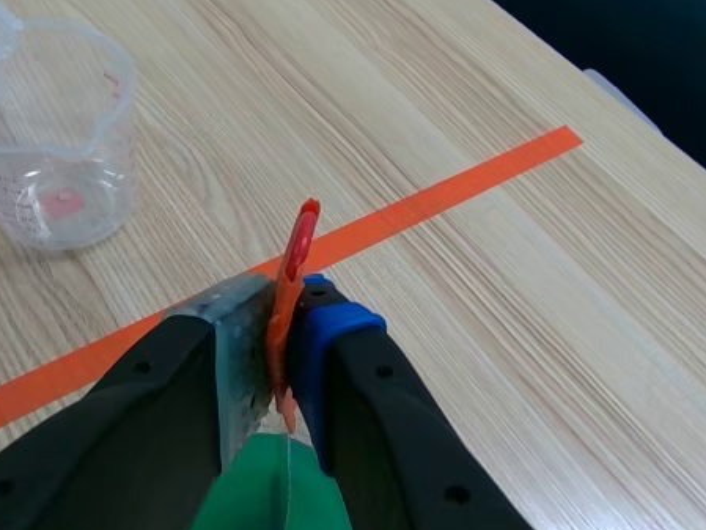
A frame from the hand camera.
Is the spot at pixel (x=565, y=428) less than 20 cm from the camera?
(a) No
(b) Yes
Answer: a
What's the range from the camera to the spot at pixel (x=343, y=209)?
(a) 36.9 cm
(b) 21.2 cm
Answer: a
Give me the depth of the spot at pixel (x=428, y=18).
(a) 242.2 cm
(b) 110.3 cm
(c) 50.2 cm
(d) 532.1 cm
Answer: c
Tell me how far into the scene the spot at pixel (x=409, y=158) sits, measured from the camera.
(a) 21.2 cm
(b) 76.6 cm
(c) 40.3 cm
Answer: c
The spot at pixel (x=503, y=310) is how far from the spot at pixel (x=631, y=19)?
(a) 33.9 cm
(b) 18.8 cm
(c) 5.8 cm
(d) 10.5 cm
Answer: a
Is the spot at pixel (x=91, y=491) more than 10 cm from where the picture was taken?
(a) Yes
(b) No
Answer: b
